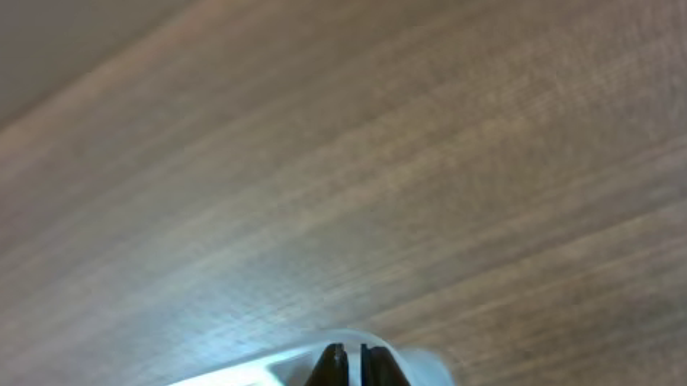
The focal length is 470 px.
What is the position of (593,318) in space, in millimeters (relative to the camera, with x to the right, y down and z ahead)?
(104, 52, 189)

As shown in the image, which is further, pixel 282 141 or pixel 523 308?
pixel 282 141

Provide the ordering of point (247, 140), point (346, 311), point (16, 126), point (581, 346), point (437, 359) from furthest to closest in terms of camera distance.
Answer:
point (16, 126)
point (247, 140)
point (346, 311)
point (437, 359)
point (581, 346)

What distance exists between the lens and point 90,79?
0.333 meters

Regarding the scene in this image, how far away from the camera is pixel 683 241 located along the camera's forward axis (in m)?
0.182

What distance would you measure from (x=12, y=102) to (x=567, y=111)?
353 mm

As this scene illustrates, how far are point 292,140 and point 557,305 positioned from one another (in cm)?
15.7

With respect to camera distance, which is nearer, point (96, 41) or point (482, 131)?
point (482, 131)

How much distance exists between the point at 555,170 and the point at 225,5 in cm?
22.3

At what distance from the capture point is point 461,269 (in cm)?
21.4

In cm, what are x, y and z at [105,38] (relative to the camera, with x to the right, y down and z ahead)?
(-15.2, -9.9, 30.7)

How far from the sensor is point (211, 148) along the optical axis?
28.3cm

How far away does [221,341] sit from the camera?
25.5cm

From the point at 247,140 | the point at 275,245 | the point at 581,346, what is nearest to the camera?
the point at 581,346

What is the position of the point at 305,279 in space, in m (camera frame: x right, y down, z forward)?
(-0.019, 0.044, 0.243)

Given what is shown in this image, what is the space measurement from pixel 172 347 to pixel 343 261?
112 mm

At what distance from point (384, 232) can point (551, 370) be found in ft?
0.312

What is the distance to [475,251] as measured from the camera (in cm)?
21.3

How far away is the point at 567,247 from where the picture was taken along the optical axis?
0.199 metres

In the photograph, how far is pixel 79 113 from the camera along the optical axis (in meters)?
0.334

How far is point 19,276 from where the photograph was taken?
0.324 meters

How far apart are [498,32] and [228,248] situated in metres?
0.182
